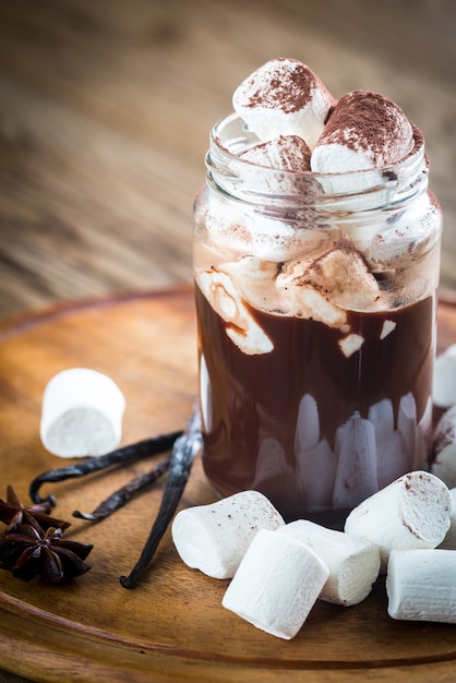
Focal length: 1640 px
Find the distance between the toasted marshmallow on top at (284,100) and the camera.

0.464 meters

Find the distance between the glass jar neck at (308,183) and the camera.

0.449 meters

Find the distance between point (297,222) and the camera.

0.454 meters

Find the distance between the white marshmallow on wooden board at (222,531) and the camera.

0.468 meters

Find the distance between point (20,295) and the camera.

0.664 meters

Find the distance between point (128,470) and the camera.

0.529 meters

